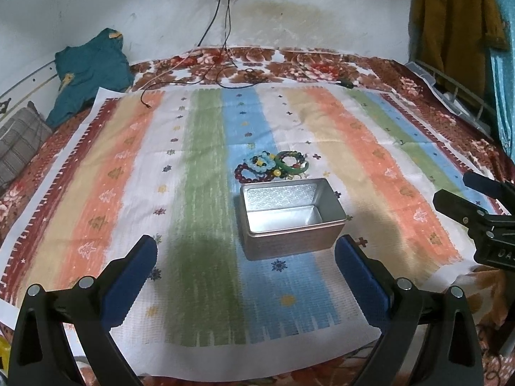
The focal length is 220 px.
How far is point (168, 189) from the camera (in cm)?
39.8
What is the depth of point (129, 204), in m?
0.369
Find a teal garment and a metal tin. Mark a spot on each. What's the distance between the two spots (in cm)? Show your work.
Teal garment: pixel (98, 62), depth: about 74.7 cm
Metal tin: pixel (288, 217), depth: about 35.3 cm
Offset in the image plane: about 96.4 cm
Depth offset = 74.7 - 35.3 = 39.4 cm
Distance = sqrt(offset in the image plane^2 + depth offset^2) = sqrt(96.4^2 + 39.4^2) = 104.1 cm
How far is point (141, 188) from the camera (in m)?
0.399
